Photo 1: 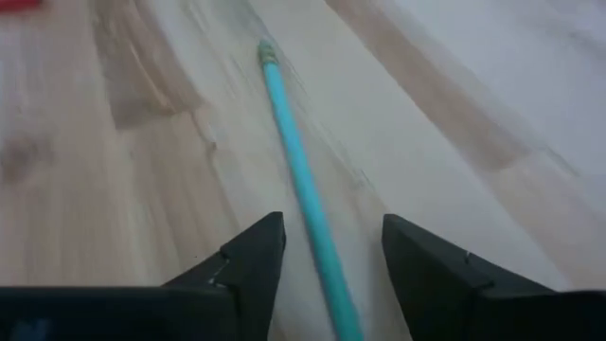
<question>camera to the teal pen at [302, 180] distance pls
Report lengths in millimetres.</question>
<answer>112 mm</answer>
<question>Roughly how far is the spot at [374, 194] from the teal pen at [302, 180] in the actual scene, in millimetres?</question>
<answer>27 mm</answer>
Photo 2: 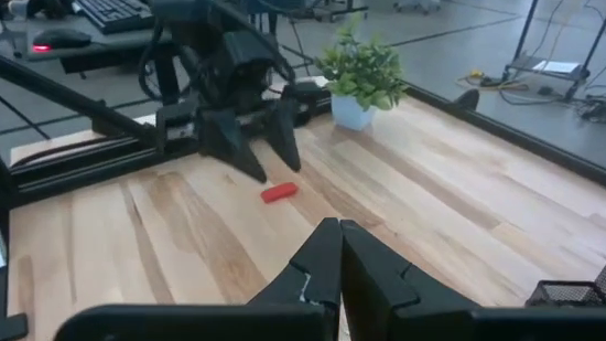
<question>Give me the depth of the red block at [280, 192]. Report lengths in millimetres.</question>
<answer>498 mm</answer>
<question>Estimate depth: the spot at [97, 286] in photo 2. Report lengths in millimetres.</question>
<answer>377 mm</answer>
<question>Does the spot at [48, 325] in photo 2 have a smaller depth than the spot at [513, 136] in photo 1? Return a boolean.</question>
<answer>false</answer>
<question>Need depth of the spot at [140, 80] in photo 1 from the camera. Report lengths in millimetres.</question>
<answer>135 mm</answer>
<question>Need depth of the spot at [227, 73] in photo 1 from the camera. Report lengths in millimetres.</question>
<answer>138 mm</answer>
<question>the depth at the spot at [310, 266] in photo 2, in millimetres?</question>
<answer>73 mm</answer>
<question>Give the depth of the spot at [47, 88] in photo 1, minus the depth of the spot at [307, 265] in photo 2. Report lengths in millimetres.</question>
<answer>58 mm</answer>
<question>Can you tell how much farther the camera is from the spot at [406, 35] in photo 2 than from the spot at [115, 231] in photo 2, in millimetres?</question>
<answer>3770 mm</answer>
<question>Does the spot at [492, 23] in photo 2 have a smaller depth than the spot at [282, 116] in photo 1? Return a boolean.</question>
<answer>false</answer>
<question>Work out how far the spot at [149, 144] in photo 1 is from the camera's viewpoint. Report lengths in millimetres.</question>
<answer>120 mm</answer>
